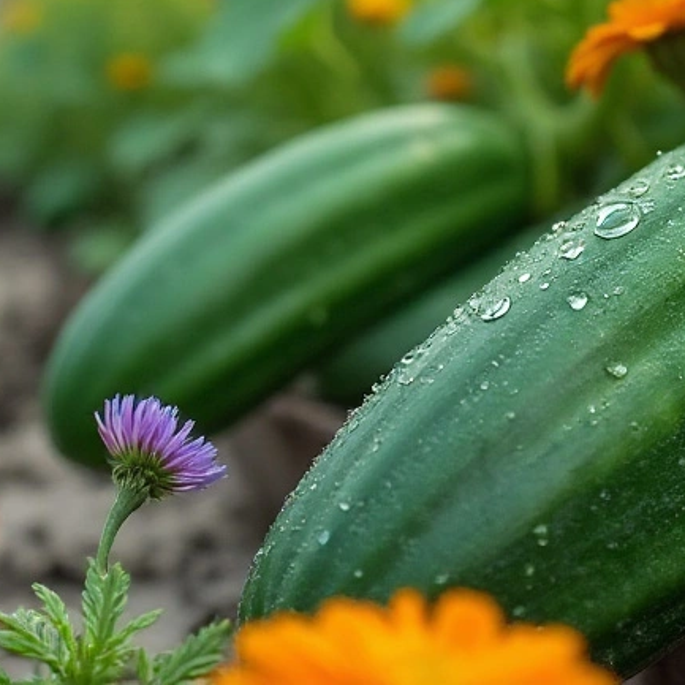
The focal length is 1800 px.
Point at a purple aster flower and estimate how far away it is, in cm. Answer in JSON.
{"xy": [155, 448], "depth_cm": 41.2}
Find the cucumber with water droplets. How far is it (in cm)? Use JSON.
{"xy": [674, 386], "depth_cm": 40.4}
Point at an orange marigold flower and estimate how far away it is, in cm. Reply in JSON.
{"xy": [658, 21], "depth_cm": 50.6}
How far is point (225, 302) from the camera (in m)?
0.588
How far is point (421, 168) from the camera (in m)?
0.629
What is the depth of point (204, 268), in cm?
59.5
